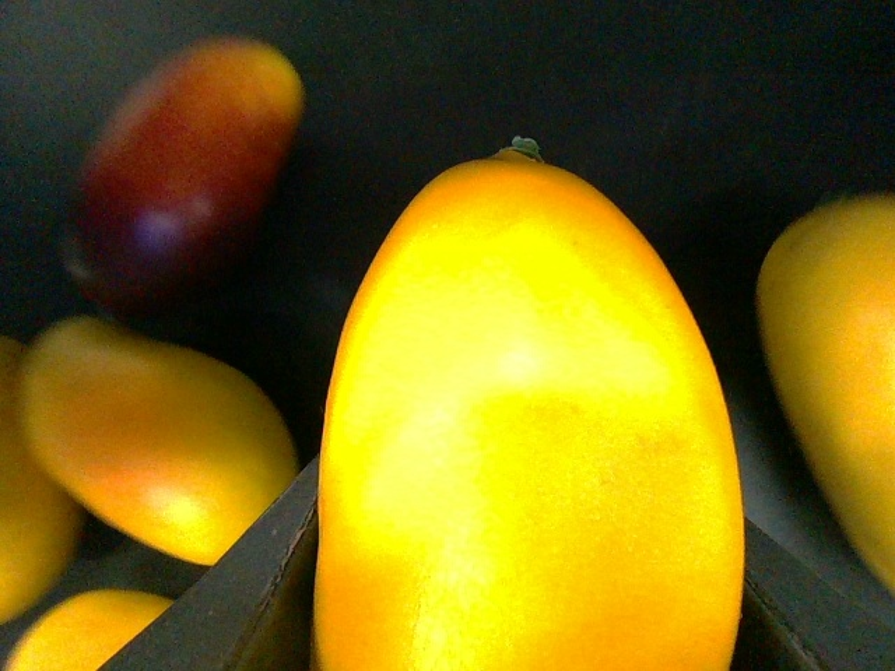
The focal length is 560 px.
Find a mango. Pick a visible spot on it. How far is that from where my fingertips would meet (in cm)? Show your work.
Where the fingertips would meet: pixel (491, 467), depth ≈ 10.0 cm
Mango: pixel (520, 393), depth ≈ 6.3 cm
Forward = object depth − fingertip depth = 6.3 − 10.0 = -3.7 cm
Right of the fingertips ≈ 0.0 cm
Down from the fingertips ≈ -1.7 cm
Straight-line distance = √(forward² + right² + down²) = √((-3.7)² + 0.0² + (-1.7)²) = 4.1 cm
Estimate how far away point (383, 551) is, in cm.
6.2
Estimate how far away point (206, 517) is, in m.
0.147
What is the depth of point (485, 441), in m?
0.062
